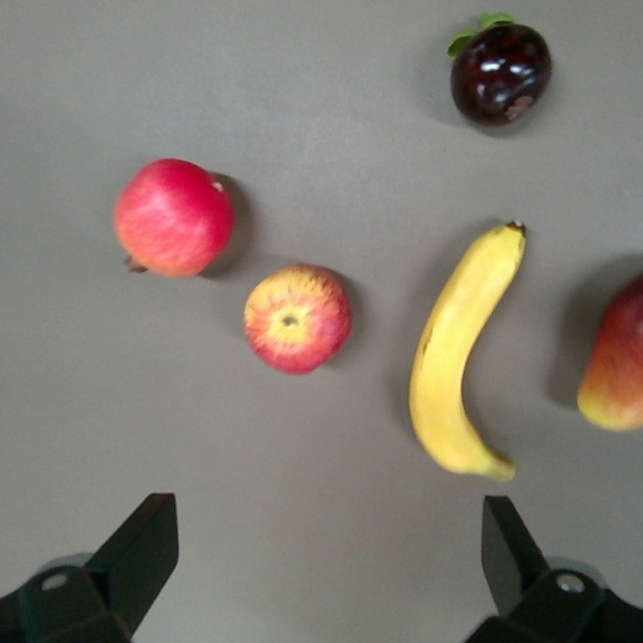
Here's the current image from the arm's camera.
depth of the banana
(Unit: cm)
Approximately 35.8cm.
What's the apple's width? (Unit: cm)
Approximately 7.2cm.
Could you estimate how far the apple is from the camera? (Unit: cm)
Approximately 33.9cm.
